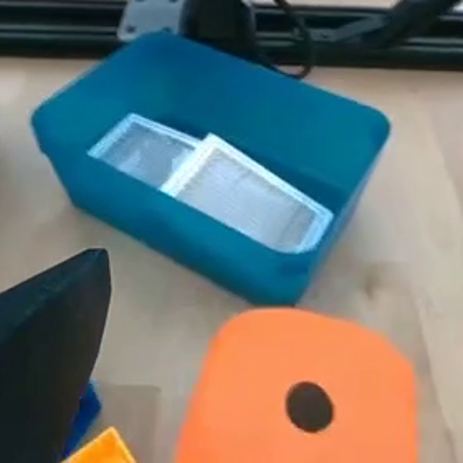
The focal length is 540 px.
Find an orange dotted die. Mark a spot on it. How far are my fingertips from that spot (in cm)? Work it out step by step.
Where the fingertips would meet: at (292, 264), depth ≈ 11.0 cm
Orange dotted die: at (300, 389), depth ≈ 18.9 cm
Ahead = object depth - fingertip depth = 18.9 - 11.0 = 7.9 cm
Right of the fingertips ≈ 1.0 cm
Down from the fingertips ≈ 5.8 cm
Distance = √(ahead² + right² + down²) = √(7.9² + 1.0² + 5.8²) = 9.9 cm
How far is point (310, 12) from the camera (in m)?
0.50
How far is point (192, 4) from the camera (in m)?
0.46
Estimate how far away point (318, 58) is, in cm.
46.7
